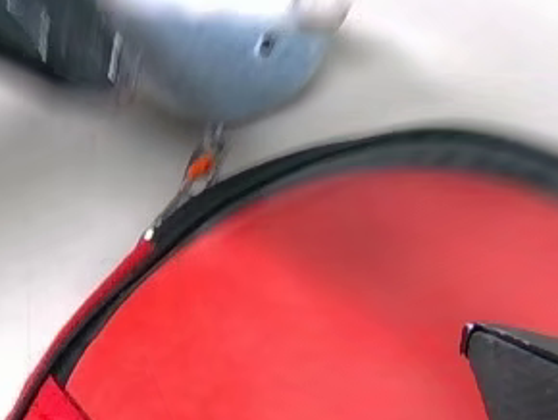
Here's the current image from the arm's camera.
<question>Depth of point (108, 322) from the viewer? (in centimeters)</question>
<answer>~22.7 cm.</answer>
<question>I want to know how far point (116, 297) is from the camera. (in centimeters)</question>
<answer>~23.3 cm.</answer>
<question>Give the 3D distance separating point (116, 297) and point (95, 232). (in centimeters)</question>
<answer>~3.6 cm.</answer>
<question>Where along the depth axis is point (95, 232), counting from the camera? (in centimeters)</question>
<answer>~26.0 cm.</answer>
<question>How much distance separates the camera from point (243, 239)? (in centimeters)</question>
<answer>~23.8 cm.</answer>
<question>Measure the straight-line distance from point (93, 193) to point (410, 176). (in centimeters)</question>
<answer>~10.9 cm.</answer>
